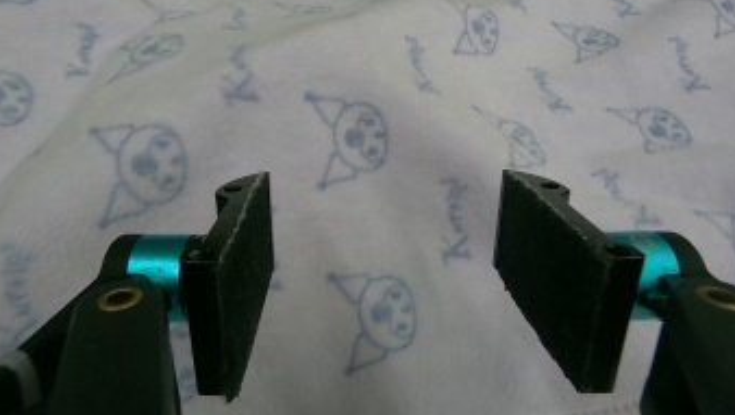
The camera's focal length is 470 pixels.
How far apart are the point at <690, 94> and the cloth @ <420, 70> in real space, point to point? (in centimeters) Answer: 10
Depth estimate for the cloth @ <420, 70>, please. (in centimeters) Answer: 19
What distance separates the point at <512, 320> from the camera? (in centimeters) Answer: 14
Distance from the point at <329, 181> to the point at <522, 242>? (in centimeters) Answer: 8
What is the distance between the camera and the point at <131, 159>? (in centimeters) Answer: 16
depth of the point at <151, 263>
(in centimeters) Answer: 7
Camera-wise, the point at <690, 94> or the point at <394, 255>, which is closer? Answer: point at <394, 255>
